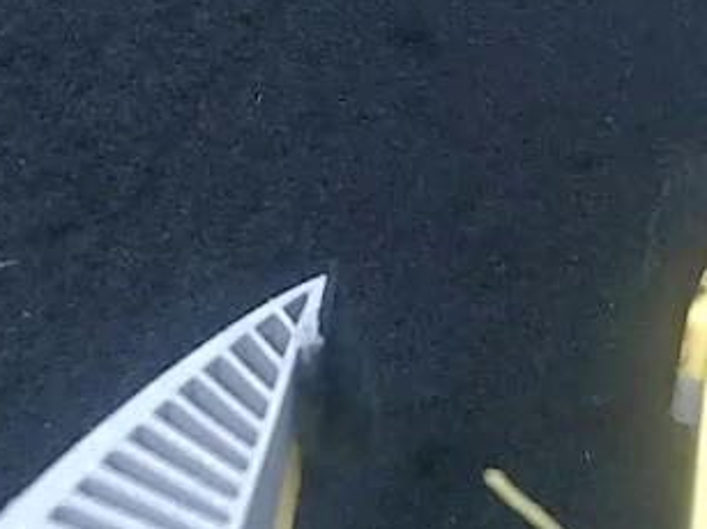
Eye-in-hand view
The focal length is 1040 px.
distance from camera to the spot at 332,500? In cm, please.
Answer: 18.3 centimetres
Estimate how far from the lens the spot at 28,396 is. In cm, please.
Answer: 17.8 centimetres
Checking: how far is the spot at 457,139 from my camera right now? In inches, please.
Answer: 8.9 inches
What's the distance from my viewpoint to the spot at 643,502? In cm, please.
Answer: 19.8 centimetres
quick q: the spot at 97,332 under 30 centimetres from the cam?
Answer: Yes
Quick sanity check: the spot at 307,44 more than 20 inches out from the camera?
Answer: No
